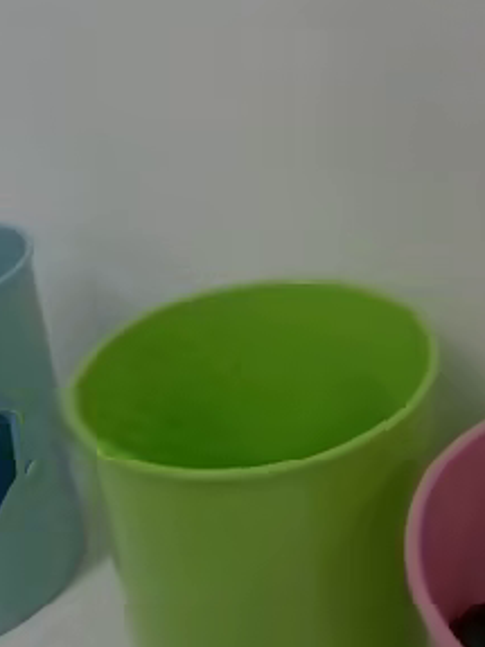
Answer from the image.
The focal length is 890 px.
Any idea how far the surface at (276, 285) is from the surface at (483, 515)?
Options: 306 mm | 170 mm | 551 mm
170 mm
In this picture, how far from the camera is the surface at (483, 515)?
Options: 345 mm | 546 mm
345 mm
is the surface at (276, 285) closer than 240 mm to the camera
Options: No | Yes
No
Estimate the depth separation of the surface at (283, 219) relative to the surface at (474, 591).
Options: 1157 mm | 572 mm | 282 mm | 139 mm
139 mm
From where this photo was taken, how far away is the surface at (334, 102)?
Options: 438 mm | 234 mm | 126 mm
438 mm
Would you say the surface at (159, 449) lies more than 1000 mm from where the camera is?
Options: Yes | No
No
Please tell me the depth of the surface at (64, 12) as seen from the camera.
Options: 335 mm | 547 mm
547 mm
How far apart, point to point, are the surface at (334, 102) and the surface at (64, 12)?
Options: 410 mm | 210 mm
210 mm
